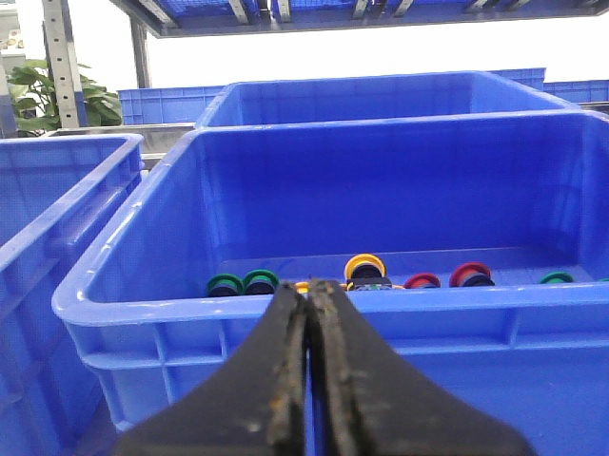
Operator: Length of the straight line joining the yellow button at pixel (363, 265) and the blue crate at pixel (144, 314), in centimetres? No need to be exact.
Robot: approximately 26 cm
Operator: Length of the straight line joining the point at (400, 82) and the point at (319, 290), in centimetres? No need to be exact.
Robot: approximately 70 cm
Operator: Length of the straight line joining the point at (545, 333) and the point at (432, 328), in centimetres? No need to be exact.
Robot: approximately 5 cm
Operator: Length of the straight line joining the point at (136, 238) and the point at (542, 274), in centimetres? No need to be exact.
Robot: approximately 41 cm
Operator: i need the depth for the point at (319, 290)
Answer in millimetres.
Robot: approximately 106 mm
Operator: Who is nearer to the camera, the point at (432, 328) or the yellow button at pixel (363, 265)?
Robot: the point at (432, 328)
